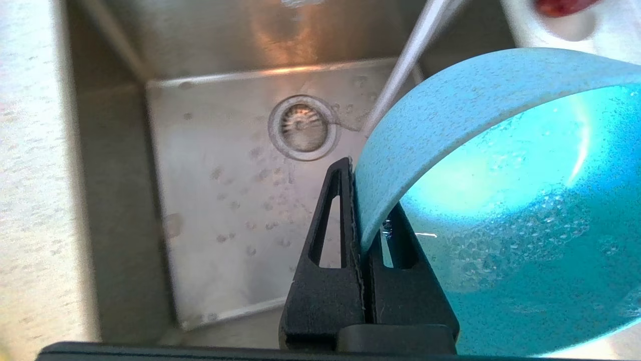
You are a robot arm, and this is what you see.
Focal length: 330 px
Find the real distance, not the image one, between the surface at (120, 129) and the surface at (157, 95). Give it in centimetres. They're about 14.9 cm apart.
Compute the depth of the surface at (38, 32) in camera coordinates. Give it in centimetres. It's roughly 28.3 cm from the lens.
Give me the range from the camera to the surface at (107, 218). Give it in centimetres. I'd say 31.0 cm.
From the camera, how far is the surface at (442, 235) in centimetres? The camera is 18.1 cm from the surface at (442, 235).
Depth-wise, the surface at (157, 95) or the surface at (120, 129): which comes first? Looks like the surface at (120, 129).
Distance of the surface at (38, 32) relative to the surface at (442, 235) in centimetres? It's about 37.1 cm.
